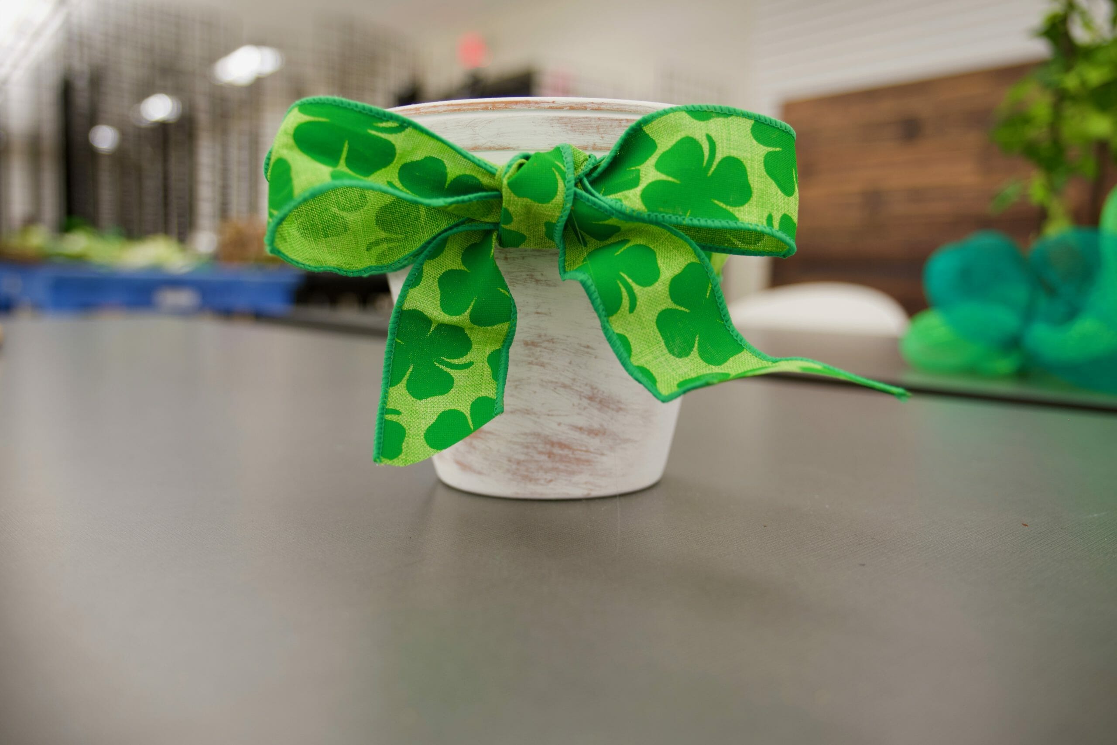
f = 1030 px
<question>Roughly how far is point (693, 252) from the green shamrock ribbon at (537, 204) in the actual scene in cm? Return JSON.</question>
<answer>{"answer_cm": 6}</answer>
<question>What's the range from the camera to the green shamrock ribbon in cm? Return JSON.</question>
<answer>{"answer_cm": 36}</answer>
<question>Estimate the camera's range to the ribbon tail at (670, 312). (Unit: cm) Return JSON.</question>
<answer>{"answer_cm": 37}</answer>
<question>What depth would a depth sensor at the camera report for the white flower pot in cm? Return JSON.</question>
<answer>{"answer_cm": 40}</answer>
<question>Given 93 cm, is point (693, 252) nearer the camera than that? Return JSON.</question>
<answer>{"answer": true}</answer>
